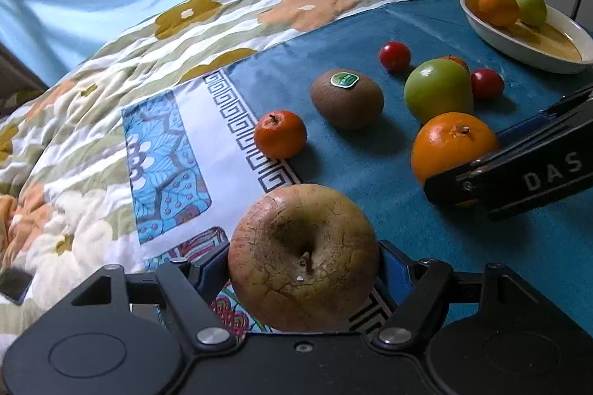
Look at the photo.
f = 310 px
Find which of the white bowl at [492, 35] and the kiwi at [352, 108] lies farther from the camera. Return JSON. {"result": "white bowl"}
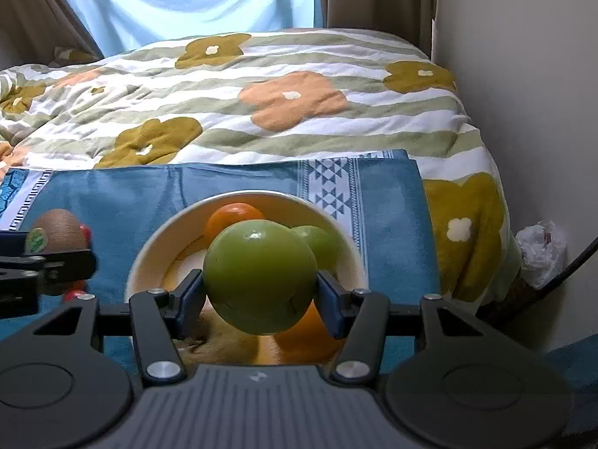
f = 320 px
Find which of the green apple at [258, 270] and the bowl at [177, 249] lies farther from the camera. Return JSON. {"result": "bowl"}
